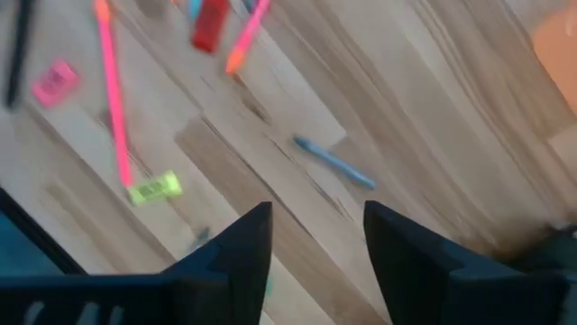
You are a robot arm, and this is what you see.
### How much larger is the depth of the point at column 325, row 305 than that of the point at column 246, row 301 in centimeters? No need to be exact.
The range offset of the point at column 325, row 305 beyond the point at column 246, row 301 is 24 centimeters.

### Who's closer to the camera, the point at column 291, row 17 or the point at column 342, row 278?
In the comparison between the point at column 291, row 17 and the point at column 342, row 278, the closer to the camera is the point at column 291, row 17.

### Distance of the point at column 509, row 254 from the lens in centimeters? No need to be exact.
The camera depth at the point at column 509, row 254 is 28 centimeters.

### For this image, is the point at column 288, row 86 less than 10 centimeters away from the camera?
Nope

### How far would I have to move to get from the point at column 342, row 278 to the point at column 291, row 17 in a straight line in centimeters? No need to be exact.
The segment joining the point at column 342, row 278 and the point at column 291, row 17 has a length of 25 centimeters.

